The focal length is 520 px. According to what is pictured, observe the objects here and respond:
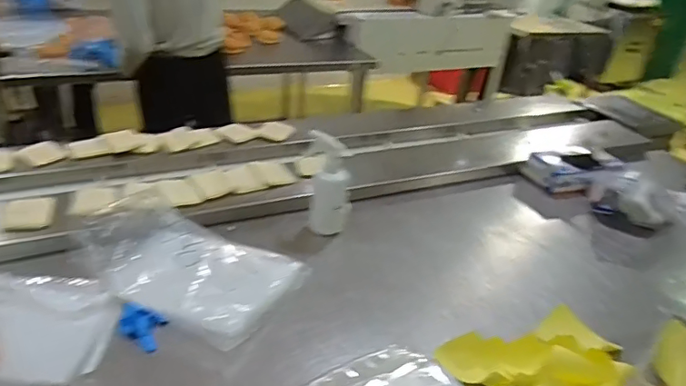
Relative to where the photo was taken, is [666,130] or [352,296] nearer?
[352,296]

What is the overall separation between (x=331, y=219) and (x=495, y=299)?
14.34 inches

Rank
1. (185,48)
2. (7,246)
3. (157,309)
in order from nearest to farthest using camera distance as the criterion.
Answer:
(157,309), (7,246), (185,48)

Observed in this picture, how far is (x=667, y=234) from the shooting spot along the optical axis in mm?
1273

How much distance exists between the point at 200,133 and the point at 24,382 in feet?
2.52

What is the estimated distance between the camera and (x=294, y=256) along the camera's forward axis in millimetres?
993

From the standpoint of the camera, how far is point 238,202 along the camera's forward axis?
1.17 m

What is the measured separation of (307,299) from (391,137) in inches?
29.99

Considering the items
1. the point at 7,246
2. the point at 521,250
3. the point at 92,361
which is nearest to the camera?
the point at 92,361

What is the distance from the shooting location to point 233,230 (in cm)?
110.7

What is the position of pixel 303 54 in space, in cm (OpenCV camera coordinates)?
(-20.2, -67.2, 258.1)

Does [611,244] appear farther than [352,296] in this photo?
Yes

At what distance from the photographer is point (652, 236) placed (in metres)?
1.27

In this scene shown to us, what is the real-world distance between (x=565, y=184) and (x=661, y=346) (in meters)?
0.59

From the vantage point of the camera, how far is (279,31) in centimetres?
256.2

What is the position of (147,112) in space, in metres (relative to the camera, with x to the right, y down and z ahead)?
(-0.688, -0.282, 1.815)

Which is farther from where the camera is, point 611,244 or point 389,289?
point 611,244

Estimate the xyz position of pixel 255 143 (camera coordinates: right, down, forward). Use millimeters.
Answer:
(-238, -133, 1402)

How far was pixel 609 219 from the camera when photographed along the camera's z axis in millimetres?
1310

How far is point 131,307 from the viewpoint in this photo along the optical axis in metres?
0.84

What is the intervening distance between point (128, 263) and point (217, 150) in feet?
1.76

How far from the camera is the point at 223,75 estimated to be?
6.111ft

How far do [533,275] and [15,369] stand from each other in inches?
36.59
